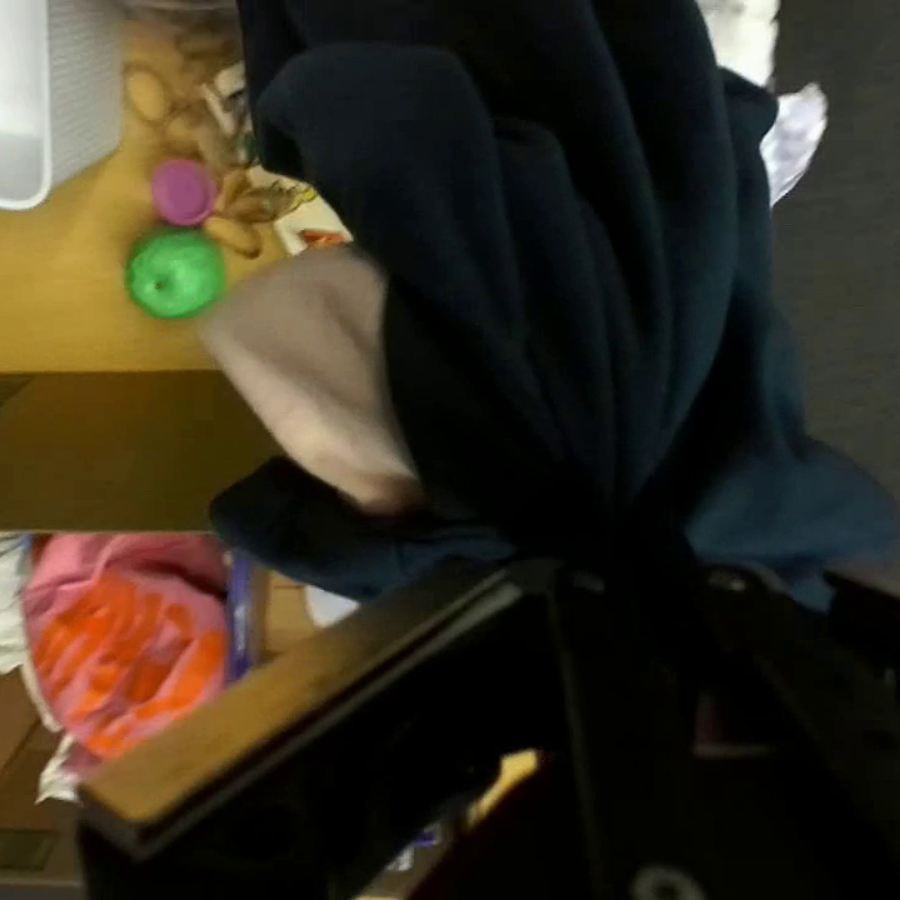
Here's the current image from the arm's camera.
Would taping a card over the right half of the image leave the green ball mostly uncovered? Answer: Yes
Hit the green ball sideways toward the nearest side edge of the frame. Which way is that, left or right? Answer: Left
